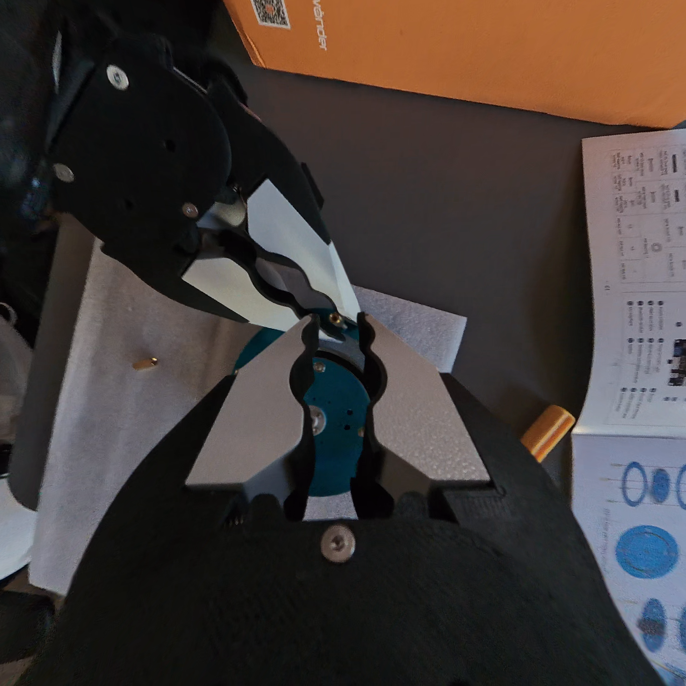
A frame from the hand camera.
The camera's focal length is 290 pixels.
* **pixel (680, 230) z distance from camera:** 18.4 centimeters
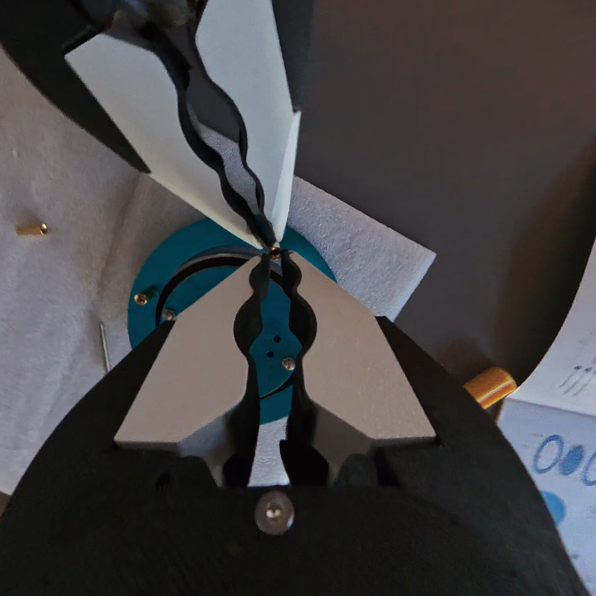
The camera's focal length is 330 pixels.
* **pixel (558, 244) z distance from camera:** 19.8 centimeters
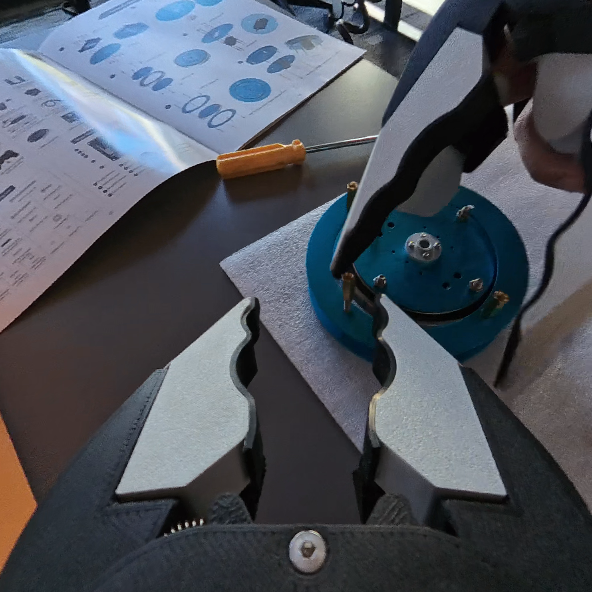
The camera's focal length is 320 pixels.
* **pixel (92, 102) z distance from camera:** 31.6 centimeters
